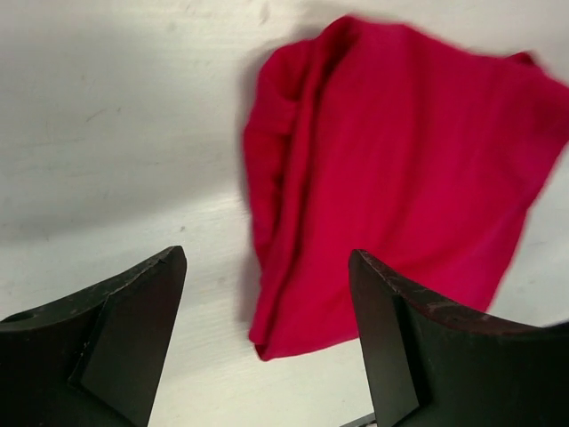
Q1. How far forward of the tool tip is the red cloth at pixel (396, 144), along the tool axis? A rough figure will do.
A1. 0.08 metres

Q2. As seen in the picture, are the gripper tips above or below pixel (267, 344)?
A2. Above

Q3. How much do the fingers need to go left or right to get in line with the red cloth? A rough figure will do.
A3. Right 0.07 metres

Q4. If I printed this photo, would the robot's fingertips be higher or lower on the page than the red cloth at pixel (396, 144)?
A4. Lower

